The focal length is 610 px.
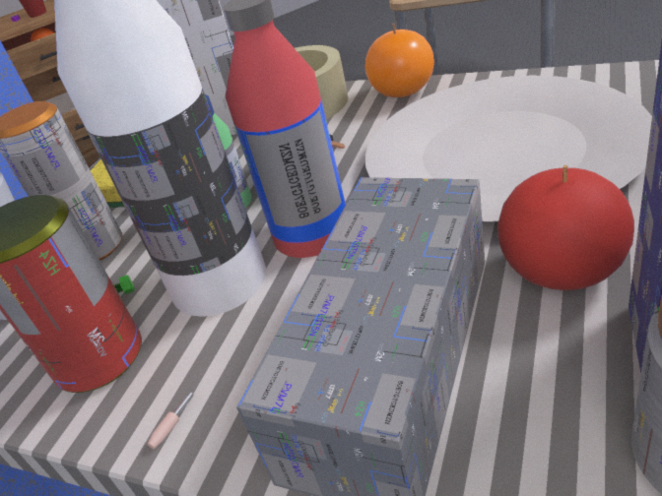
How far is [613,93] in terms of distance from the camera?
1.749ft

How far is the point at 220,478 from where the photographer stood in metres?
0.333

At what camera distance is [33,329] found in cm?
36.2

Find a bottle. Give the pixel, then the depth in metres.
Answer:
(282, 131), 0.402 metres

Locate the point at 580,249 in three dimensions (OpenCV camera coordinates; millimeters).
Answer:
(137, 1, 347)

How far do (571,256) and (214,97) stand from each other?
1.355 ft

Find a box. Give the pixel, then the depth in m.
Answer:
[371,343], 0.295 m

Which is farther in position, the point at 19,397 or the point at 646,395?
the point at 19,397

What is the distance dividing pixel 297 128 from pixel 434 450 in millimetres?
216

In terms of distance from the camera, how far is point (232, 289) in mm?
431

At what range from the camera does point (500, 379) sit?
348mm

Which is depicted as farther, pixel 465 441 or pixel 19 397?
pixel 19 397

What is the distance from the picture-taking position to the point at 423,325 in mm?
297

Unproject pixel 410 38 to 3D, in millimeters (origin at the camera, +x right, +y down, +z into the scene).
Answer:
(77, -204, 604)

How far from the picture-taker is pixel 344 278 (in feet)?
1.101

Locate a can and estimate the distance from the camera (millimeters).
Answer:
(53, 291), 351 millimeters

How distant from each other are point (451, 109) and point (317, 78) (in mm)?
136

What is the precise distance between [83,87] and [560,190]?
0.274 m

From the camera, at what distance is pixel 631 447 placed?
30.4 centimetres
